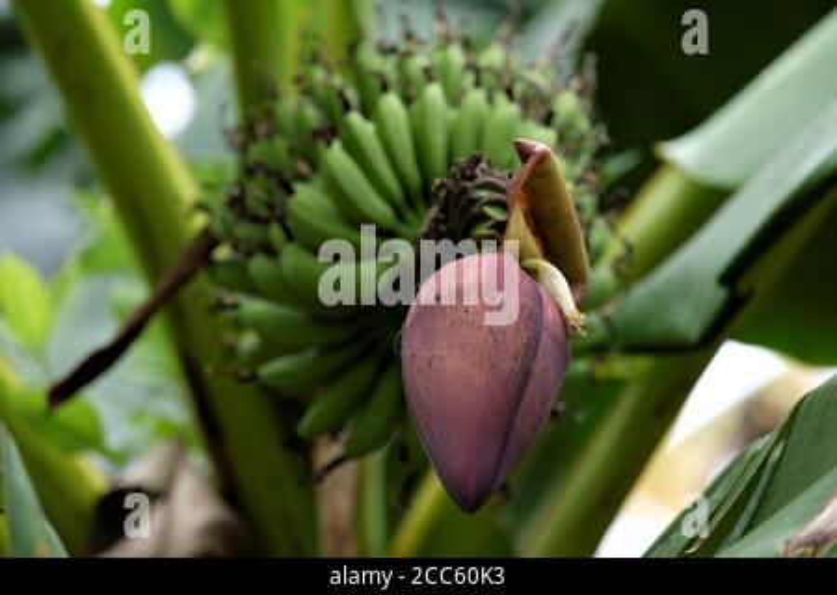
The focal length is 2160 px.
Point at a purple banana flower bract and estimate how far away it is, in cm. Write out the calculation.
Pixel: (480, 372)
Endpoints: (469, 510), (491, 253)
Size in pixels = √((491 - 469)² + (510 - 253)²) = 258 px
Real size ≈ 20.0 cm
Distance from the camera = focal length × real size / size in pixels = 2160 × 20.0 / 258 = 167.4 cm
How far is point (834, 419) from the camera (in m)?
1.87
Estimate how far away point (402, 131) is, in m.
2.25
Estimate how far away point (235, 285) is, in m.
2.37
